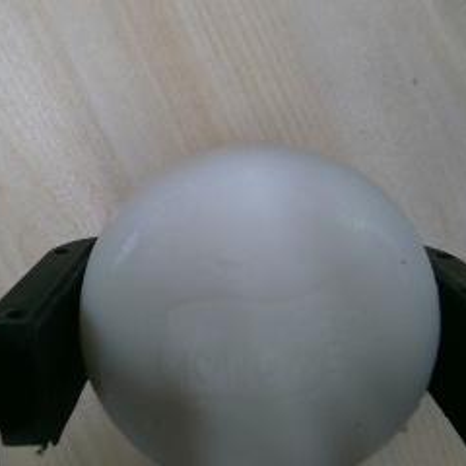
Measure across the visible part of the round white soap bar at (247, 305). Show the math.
True span: about 6.1 cm
Endpoints: (82, 305), (435, 305)
Span in pixels = 435 - 82 = 353 px
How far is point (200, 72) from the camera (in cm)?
11.7
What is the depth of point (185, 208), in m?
0.068
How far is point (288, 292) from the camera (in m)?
0.065
